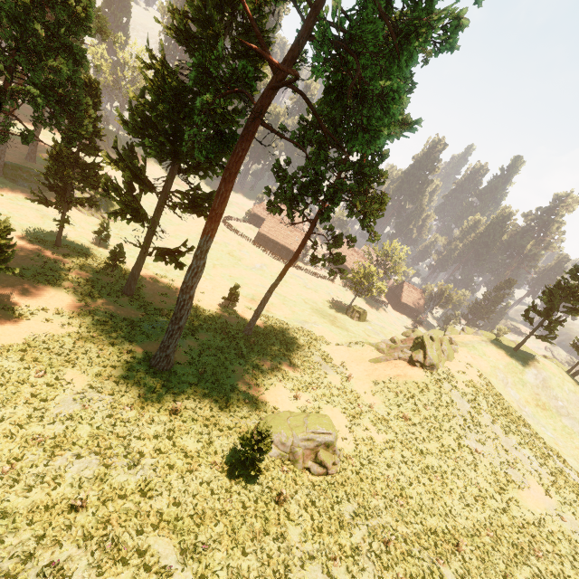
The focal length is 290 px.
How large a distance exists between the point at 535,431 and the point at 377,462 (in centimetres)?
1924

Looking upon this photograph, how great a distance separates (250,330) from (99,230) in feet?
73.1

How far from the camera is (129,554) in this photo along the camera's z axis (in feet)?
32.7

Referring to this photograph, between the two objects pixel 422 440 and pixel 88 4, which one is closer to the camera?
pixel 88 4

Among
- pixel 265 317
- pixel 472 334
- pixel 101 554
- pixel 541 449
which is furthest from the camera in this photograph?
pixel 472 334

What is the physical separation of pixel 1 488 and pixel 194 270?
41.1 feet

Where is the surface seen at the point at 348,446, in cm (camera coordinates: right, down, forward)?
(434, 1150, 2120)

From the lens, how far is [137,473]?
42.0 feet

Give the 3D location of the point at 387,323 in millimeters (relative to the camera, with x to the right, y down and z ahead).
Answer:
(22569, 7800, 66562)

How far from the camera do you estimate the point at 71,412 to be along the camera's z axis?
14.8 meters

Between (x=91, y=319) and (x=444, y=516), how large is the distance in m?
28.5

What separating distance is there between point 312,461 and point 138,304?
21.5m

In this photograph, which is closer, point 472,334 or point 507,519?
point 507,519

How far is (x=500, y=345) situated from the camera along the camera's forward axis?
126ft

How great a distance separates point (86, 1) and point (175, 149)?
848cm

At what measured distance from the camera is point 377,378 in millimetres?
29766

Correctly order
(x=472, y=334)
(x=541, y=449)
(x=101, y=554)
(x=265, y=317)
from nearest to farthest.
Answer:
(x=101, y=554), (x=541, y=449), (x=265, y=317), (x=472, y=334)

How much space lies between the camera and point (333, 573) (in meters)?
12.3

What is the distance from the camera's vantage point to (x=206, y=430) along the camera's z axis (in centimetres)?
1702

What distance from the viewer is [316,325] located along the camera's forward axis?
4216 cm

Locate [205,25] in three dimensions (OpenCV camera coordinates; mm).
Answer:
(-5854, -18446, 20250)

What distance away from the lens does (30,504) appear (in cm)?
1082
